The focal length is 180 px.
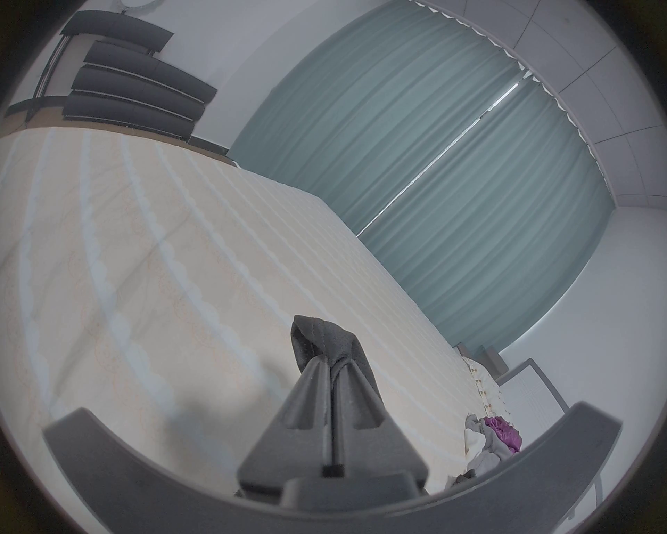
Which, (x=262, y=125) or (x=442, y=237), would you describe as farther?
(x=262, y=125)

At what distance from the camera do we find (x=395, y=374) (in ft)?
1.022

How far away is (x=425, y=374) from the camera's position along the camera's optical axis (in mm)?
415

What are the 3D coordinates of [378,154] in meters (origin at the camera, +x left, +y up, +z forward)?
(-0.342, 0.843, 1.203)

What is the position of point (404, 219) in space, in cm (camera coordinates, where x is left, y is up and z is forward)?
(-53.0, 34.7, 125.3)

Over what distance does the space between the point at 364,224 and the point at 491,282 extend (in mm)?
1127

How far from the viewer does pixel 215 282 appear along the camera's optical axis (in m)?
0.178

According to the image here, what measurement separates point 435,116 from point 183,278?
5.605 feet

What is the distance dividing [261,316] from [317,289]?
0.146 metres

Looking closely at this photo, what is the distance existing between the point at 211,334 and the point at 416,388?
1.329 feet

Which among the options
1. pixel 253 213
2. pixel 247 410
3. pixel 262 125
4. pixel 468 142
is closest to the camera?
pixel 247 410

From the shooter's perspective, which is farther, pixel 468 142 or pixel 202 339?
pixel 468 142

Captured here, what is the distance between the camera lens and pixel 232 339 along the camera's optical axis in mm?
150

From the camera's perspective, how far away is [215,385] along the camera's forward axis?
111 millimetres

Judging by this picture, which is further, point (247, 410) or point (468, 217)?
point (468, 217)

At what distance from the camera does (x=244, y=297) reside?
0.195m

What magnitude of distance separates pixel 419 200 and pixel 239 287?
133.8cm

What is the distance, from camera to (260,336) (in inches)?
6.94

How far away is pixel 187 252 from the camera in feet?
0.559

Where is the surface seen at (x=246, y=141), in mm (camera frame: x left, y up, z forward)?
(870, 1263, 1487)

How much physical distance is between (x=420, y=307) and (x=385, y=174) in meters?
1.069

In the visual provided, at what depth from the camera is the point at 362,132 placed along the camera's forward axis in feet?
3.921

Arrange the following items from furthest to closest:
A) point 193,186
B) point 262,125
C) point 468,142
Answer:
point 262,125 > point 468,142 > point 193,186
